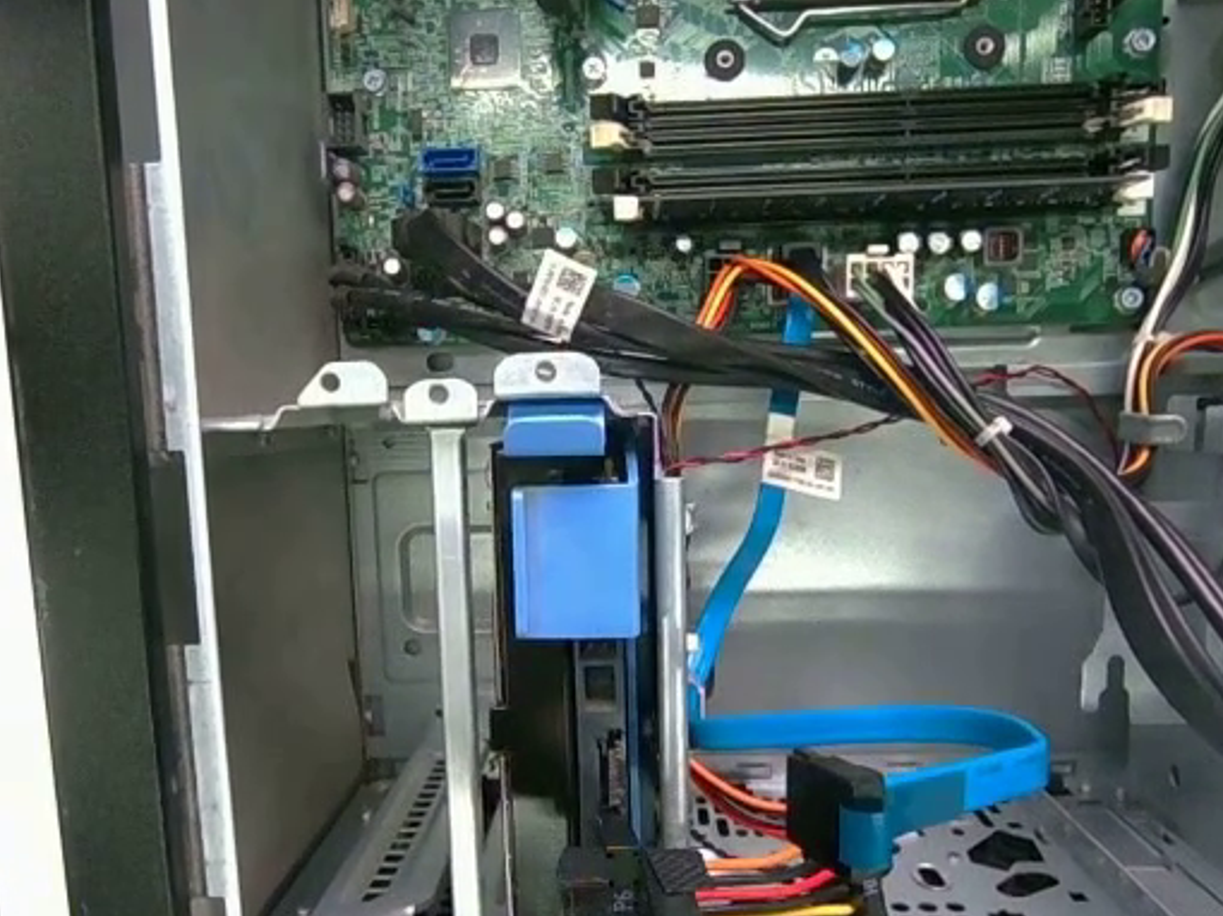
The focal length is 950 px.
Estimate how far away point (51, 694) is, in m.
0.15
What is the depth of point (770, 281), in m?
0.26
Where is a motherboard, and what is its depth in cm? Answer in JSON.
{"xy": [936, 111], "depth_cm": 27.3}
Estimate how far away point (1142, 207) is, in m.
0.28
